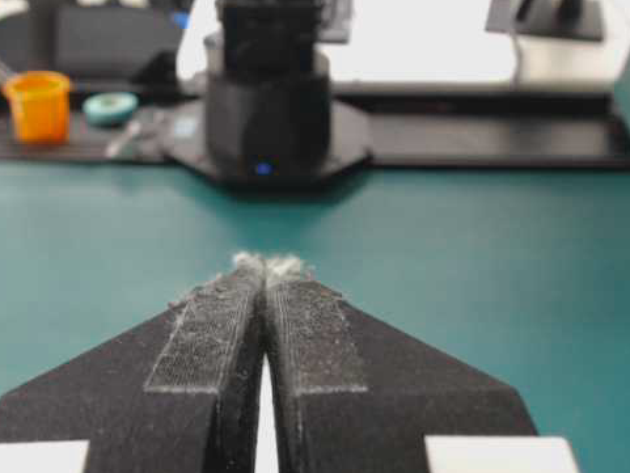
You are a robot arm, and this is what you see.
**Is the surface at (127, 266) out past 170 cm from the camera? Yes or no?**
no

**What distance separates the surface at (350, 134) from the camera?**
It's about 86.6 cm away.

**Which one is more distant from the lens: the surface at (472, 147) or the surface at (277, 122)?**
That's the surface at (472, 147).

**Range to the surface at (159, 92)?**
Close to 94.1 cm.

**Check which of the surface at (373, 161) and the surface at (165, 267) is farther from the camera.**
The surface at (373, 161), by depth.

